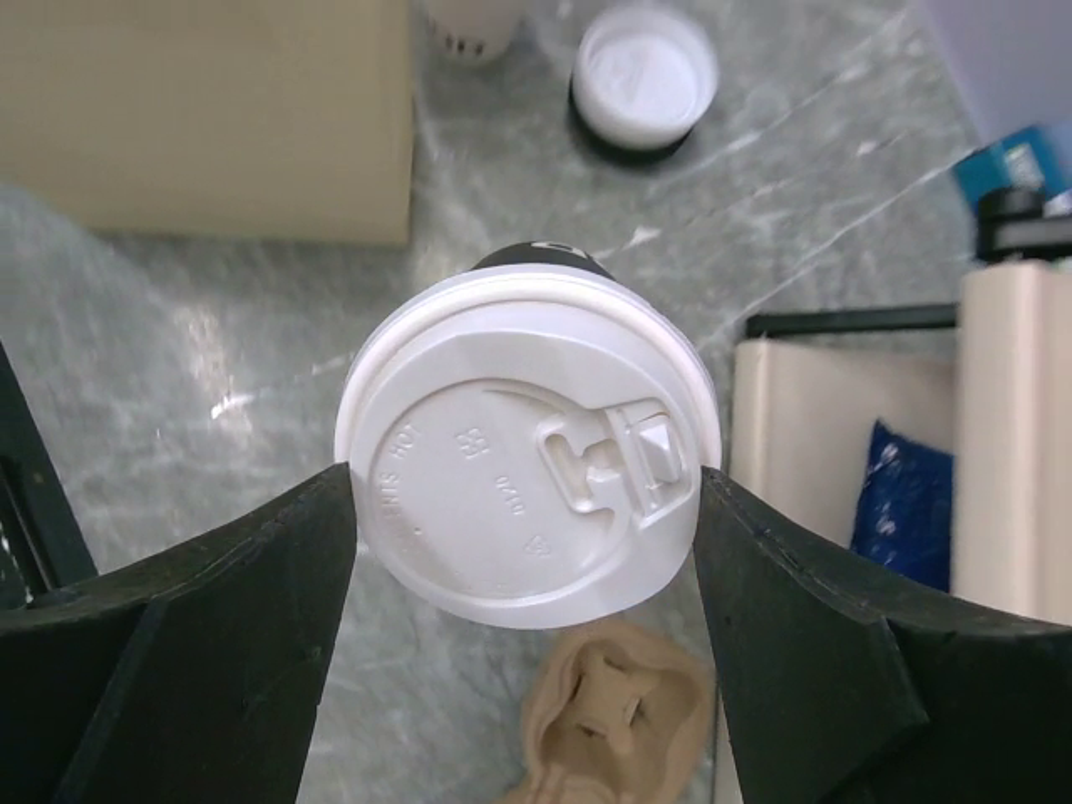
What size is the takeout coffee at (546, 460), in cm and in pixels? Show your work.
Physical span ≈ 8.3 cm
Endpoints: (378, 325), (679, 568)
Apparent span = √((679 − 378)² + (568 − 325)²) = 387 px
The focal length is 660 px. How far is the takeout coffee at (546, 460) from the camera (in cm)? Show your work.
Distance from the camera = focal length × physical span / apparent span = 660 × 8.3 / 387 = 14.2 cm
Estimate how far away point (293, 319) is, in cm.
43.7
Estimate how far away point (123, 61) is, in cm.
24.5
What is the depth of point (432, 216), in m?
0.455
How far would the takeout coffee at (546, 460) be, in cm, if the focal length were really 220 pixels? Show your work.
Distance from the camera = focal length × physical span / apparent span = 220 × 8.3 / 387 = 4.7 cm
